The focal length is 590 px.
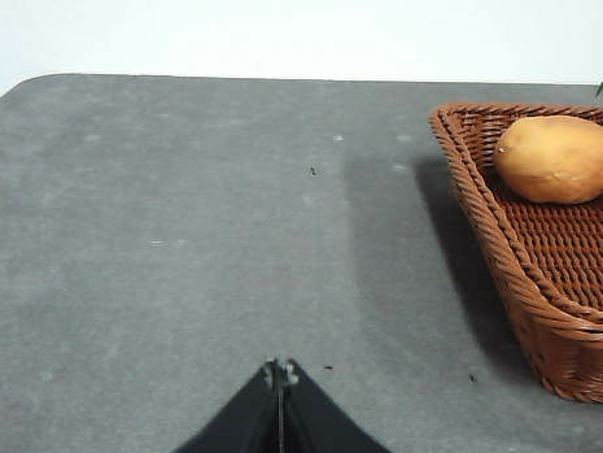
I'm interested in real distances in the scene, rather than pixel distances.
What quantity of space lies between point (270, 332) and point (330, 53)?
1.562 ft

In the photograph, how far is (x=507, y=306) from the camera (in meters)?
0.311

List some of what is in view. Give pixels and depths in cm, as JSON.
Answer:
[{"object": "wicker basket", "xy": [582, 325], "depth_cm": 24.2}]

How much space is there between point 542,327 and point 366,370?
0.277ft

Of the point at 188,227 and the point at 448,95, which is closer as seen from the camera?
the point at 188,227

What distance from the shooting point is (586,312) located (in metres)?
0.245

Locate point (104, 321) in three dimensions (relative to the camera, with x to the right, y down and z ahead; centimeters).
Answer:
(-10.7, 5.2, 31.5)

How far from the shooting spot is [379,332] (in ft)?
1.046

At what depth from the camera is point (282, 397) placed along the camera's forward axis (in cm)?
11.0

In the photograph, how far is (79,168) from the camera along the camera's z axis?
47.9 cm

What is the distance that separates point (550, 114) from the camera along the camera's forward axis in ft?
1.556

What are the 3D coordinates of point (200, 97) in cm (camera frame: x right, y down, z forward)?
(-11.2, -14.2, 65.8)

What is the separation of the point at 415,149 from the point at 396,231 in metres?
0.155

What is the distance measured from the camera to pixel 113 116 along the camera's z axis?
1.963 feet

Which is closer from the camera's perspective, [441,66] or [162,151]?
[162,151]

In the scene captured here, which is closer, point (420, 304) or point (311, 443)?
point (311, 443)

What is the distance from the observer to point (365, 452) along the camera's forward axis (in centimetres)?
8.7

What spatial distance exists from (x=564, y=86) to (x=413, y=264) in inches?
18.45
